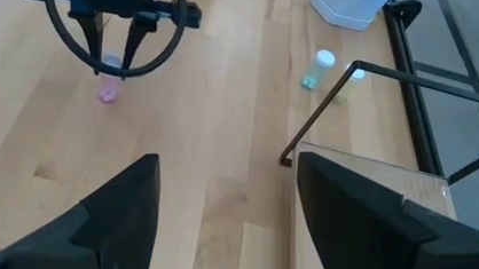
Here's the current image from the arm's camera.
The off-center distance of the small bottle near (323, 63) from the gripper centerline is 6.3 in to the right.
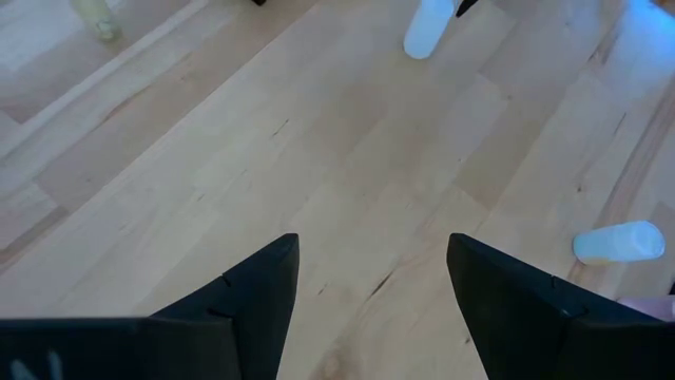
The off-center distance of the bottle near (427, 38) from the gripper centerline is 3.1 in to the right.
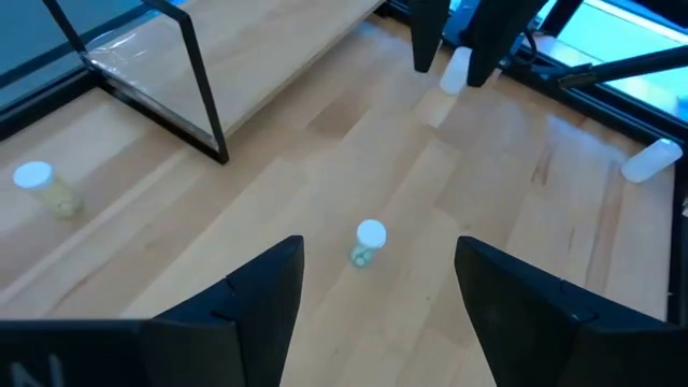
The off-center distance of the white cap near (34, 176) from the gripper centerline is 10.9 in to the left.
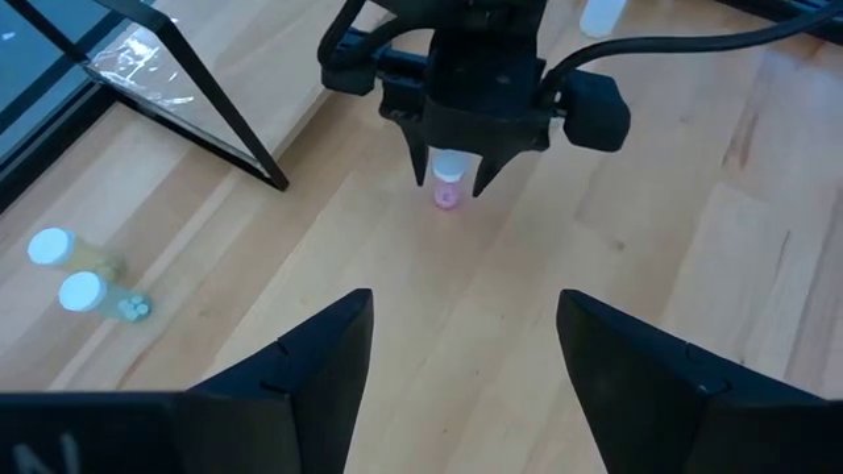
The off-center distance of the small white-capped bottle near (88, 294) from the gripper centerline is 9.2 in to the left.
